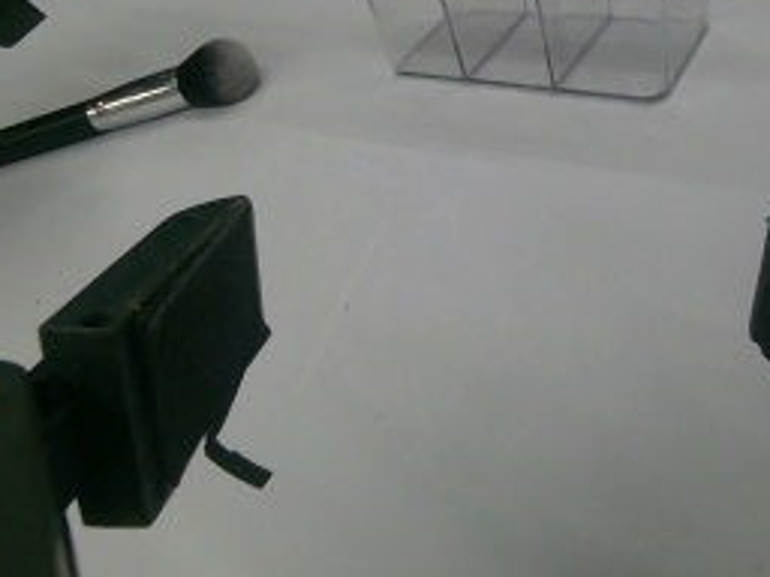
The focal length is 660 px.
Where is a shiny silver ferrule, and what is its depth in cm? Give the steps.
Position in the image: (145, 100)
Edge pixels: (88, 118), (177, 89)
Apparent size = √((177 - 88)² + (118 - 89)²) = 94 px
Physical size ≈ 4.8 cm
Distance from the camera = focal length × physical size / apparent size = 660 × 4.8 / 94 = 33.7 cm
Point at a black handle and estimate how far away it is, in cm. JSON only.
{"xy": [61, 127], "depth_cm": 32.3}
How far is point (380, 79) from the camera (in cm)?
29.9
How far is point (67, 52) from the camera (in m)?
0.433
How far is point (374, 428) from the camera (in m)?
0.169
